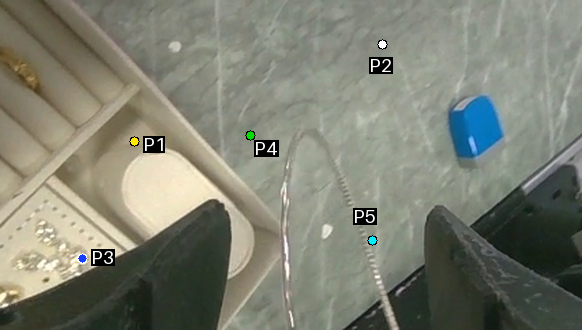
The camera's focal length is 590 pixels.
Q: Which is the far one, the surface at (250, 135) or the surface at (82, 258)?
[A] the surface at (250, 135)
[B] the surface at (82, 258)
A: A
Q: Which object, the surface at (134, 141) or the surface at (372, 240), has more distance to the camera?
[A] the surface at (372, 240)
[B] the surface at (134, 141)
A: A
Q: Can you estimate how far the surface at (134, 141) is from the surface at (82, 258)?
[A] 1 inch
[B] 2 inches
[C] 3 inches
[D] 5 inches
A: B
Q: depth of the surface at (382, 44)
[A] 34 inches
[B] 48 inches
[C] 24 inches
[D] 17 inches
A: D
